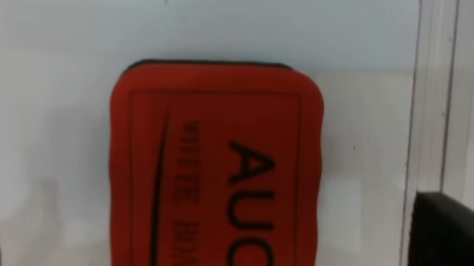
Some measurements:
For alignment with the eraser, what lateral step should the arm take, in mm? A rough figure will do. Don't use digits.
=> Right by six millimetres.
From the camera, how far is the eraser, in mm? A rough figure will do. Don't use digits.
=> One hundred fifty-seven millimetres.
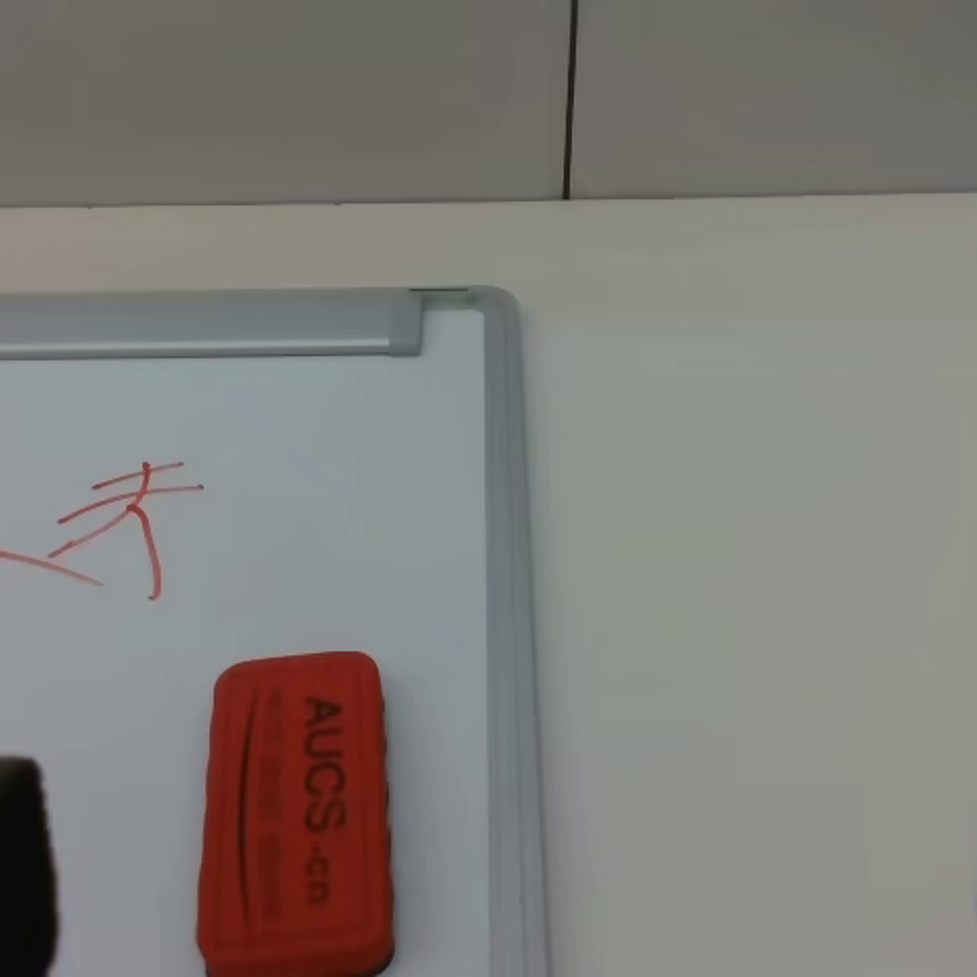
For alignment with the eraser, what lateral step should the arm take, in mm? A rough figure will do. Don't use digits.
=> Left by fifty-four millimetres.
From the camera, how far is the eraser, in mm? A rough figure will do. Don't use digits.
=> Three hundred eighty-three millimetres.
